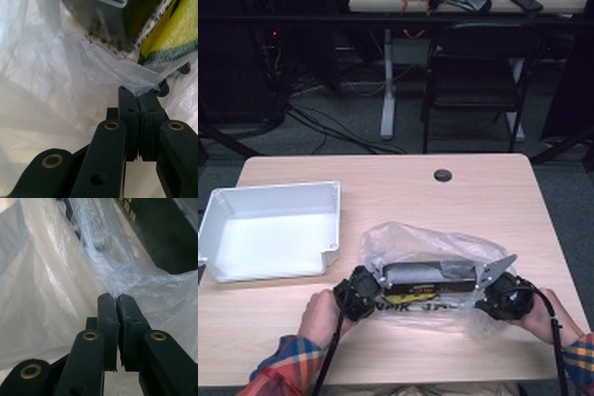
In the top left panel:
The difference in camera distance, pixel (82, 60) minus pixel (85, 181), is 58 mm.
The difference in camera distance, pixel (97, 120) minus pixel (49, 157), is 42 mm.
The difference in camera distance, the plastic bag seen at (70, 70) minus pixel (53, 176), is 55 mm.
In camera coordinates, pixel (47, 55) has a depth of 115 mm.
